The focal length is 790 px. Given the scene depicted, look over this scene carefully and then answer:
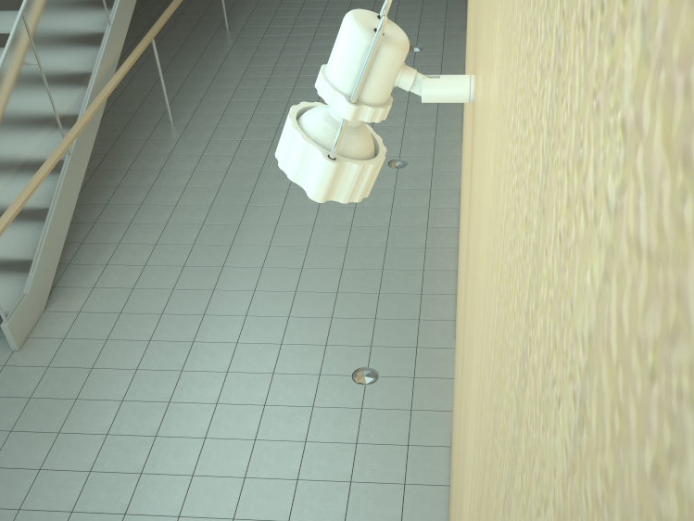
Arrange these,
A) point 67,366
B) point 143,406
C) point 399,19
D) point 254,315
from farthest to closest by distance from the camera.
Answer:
point 399,19, point 254,315, point 67,366, point 143,406

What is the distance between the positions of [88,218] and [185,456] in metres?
3.25

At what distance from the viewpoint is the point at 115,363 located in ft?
18.5

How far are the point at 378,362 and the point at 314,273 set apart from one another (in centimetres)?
123

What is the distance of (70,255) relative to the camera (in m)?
6.88

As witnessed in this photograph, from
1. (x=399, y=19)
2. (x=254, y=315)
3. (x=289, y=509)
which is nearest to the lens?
(x=289, y=509)

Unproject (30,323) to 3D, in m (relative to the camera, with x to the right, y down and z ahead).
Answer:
(-2.34, 0.47, 6.02)

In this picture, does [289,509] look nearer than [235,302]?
Yes

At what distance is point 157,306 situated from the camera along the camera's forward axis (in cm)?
619

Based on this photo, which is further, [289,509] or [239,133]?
[239,133]

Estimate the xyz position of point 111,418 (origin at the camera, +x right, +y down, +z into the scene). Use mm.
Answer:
(-1546, 1020, 5146)

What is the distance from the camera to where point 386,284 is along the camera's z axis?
20.5ft

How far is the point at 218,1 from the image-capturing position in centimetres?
1223

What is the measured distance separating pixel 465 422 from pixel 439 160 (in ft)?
24.3

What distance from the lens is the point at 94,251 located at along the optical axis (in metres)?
6.91

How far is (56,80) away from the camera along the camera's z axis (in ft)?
22.3

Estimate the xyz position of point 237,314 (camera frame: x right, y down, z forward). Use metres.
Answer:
(-0.82, 0.41, 6.03)

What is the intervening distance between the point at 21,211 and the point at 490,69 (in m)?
6.19

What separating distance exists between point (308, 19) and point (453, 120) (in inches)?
142

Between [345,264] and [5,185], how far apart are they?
249 cm

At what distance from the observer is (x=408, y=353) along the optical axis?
217 inches

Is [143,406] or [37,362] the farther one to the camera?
[37,362]

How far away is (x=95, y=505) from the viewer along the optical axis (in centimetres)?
451
